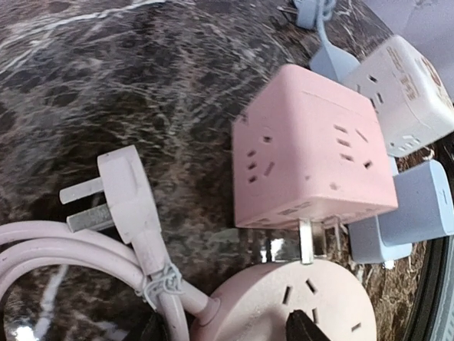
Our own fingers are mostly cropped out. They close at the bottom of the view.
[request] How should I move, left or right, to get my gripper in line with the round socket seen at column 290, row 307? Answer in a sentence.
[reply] The side of the gripper that the round socket seen at column 290, row 307 is on is the right.
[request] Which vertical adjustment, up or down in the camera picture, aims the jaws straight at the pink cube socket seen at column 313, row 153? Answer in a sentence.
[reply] In the camera picture, the jaws need to travel toward the pink cube socket seen at column 313, row 153 by going up.
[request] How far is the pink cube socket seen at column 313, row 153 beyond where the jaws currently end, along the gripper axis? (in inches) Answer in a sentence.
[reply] For the fingertips to be even with the pink cube socket seen at column 313, row 153, the arm must advance 0.8 in.
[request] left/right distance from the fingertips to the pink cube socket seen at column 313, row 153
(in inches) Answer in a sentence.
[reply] Measured left/right from the fingertips, the pink cube socket seen at column 313, row 153 sits 1.1 in to the right.
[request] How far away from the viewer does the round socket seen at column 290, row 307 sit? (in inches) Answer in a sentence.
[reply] The round socket seen at column 290, row 307 is at a depth of 3.8 in.
